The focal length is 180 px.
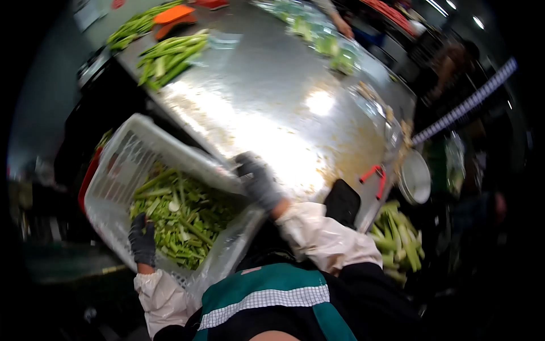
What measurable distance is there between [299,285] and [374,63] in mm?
1127

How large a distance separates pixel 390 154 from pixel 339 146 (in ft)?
0.805

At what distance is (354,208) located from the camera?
508 millimetres

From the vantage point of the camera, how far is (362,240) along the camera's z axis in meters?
0.285

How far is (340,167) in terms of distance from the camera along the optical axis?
581 millimetres

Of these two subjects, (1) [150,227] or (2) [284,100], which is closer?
(1) [150,227]

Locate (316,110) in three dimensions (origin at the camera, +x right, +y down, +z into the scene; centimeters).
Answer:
(17.0, -23.5, 63.1)

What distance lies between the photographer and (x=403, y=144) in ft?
1.993

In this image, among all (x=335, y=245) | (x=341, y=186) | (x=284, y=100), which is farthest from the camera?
(x=284, y=100)

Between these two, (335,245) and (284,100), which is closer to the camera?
(335,245)

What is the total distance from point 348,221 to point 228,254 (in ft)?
1.182

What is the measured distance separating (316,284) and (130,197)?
0.860m

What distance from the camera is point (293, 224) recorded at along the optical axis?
0.310m

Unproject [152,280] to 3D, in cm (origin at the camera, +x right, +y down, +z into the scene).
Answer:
(-25.4, 23.0, 25.0)

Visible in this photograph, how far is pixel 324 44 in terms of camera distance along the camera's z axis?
692 mm

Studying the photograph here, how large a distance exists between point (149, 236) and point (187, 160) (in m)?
0.254

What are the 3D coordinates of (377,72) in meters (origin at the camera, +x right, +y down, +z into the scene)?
(0.602, -0.572, 0.749)

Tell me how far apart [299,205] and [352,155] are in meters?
0.383

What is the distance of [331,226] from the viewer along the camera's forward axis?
0.318 m

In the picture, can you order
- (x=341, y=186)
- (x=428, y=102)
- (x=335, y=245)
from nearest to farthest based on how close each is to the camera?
(x=335, y=245), (x=341, y=186), (x=428, y=102)

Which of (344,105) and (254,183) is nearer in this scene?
(254,183)

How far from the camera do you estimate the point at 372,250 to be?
27.6 cm

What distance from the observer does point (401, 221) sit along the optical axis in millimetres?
640
